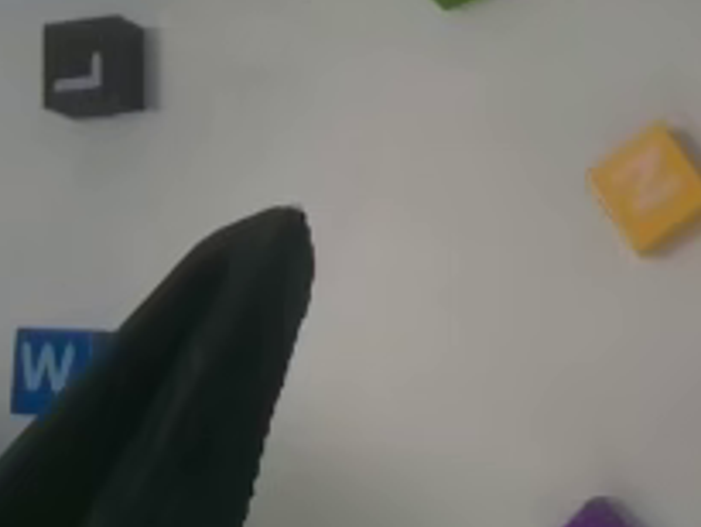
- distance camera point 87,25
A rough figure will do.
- about 16 inches
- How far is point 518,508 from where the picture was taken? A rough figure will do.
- about 14 inches
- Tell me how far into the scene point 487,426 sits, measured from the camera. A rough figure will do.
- about 14 inches
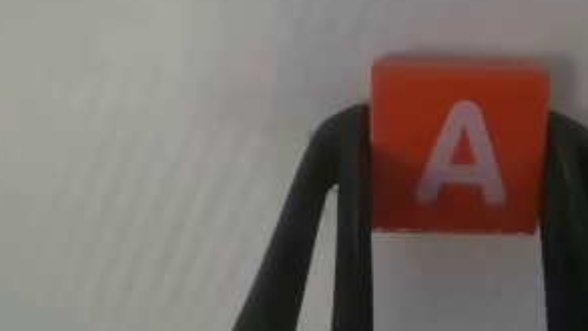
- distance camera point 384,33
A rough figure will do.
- about 5 inches
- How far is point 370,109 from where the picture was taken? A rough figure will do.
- about 4 inches
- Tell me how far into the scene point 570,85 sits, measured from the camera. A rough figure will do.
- about 5 inches
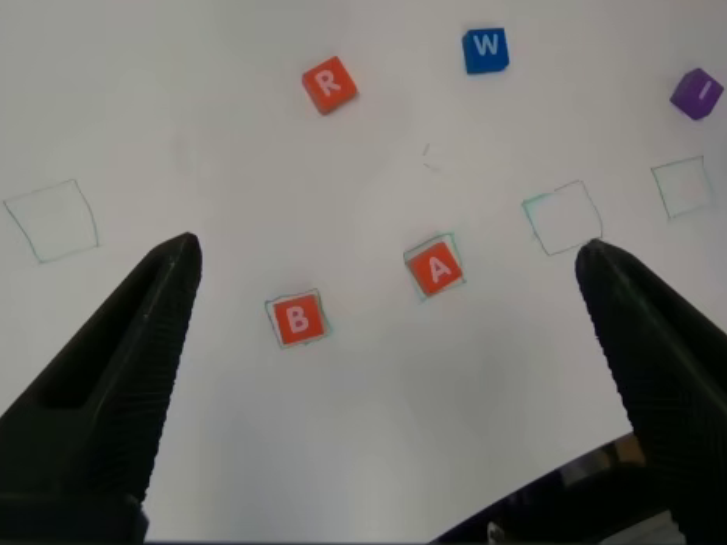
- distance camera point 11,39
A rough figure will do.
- about 13 inches
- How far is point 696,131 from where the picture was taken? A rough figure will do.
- about 17 inches
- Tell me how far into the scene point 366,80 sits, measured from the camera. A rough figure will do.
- about 15 inches
